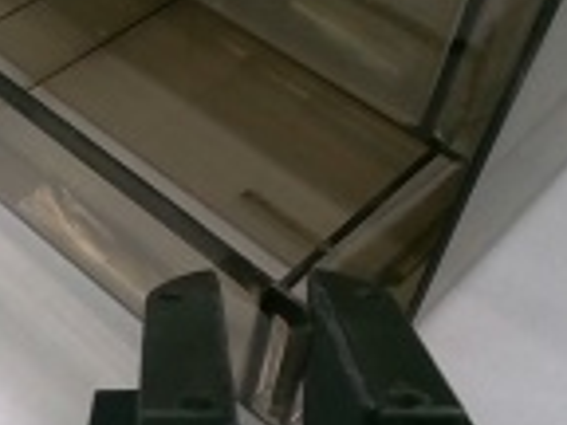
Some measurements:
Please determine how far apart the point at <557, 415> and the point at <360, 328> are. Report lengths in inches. 2.5 in
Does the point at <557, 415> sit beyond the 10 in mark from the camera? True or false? False
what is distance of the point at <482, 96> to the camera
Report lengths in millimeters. 101 mm
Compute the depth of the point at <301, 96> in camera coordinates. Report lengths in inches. 6.6 in
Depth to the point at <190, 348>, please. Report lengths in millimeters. 78 mm
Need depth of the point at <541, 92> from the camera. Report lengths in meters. 0.108 m
